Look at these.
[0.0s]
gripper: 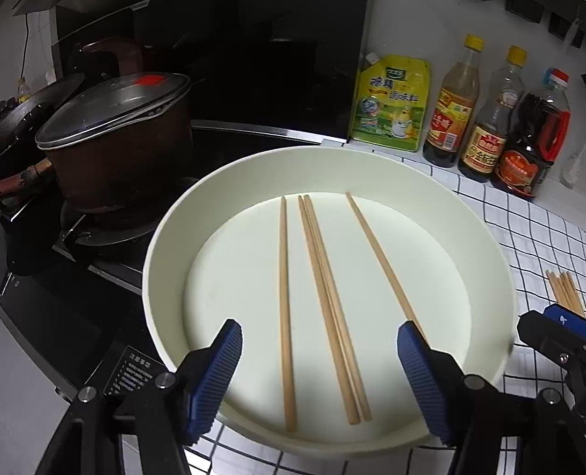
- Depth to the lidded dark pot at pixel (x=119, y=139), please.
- 21.3 cm.
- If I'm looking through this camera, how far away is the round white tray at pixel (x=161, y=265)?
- 20.4 cm.
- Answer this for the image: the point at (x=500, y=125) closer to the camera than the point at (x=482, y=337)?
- No.
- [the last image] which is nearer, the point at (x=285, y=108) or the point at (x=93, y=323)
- The point at (x=93, y=323).
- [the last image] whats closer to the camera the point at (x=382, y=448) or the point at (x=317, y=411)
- The point at (x=382, y=448).
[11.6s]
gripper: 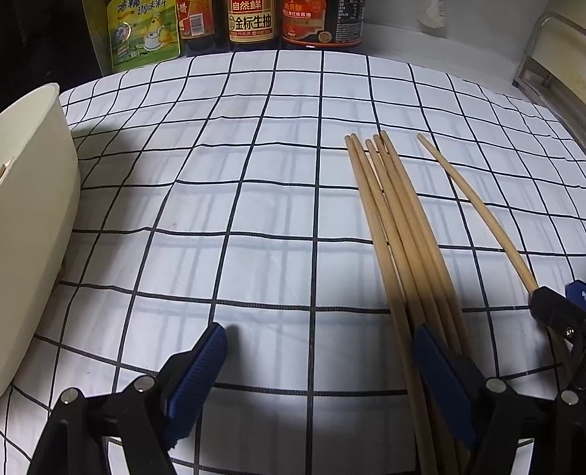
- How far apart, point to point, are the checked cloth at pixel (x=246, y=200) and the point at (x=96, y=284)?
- 10.5 cm.
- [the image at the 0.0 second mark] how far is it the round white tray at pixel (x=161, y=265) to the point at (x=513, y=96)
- 51.4 cm.
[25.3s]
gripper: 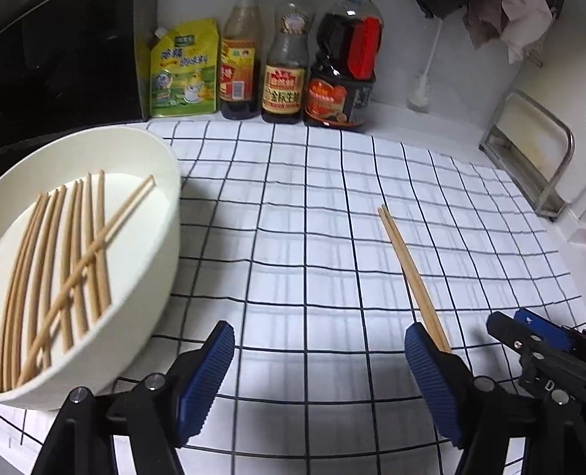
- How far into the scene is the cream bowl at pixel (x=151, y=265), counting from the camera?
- 14.7 cm.
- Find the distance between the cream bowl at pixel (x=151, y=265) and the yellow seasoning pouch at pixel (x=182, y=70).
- 42.1 cm.
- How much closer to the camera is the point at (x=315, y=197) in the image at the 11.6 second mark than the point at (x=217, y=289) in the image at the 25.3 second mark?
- 5.9 cm.
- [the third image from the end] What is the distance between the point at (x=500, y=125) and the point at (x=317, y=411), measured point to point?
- 49.0 cm.
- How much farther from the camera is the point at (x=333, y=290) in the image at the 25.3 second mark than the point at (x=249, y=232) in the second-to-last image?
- 8.3 cm.
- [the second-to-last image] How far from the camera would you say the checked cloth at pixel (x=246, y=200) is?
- 16.8 cm.
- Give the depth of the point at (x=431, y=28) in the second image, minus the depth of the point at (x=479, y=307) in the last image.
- 7.3 cm.
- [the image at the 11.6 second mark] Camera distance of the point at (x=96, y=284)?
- 13.7 cm.
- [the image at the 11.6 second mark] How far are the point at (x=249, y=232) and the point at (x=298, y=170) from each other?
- 5.6 cm.
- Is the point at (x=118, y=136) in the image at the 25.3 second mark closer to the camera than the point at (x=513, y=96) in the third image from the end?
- Yes.
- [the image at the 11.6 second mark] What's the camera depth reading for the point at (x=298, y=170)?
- 18.2 cm.
